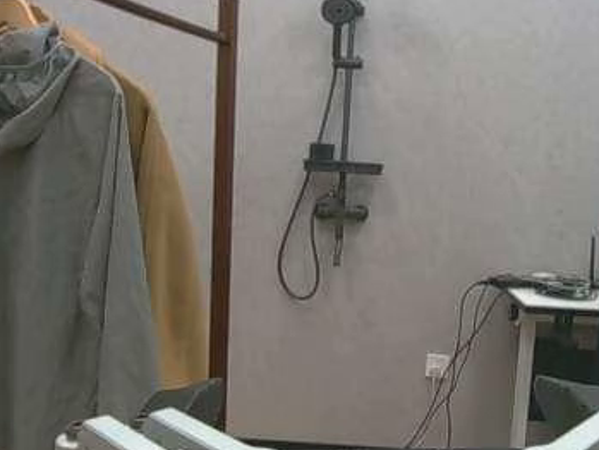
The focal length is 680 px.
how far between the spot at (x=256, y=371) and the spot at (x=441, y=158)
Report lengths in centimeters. 105.6
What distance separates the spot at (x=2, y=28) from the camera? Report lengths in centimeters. 105.6
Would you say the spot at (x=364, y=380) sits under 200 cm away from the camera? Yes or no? no
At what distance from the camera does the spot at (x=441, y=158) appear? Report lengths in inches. 96.0
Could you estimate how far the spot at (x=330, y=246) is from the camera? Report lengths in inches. 98.4
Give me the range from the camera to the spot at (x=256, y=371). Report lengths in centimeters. 256.7
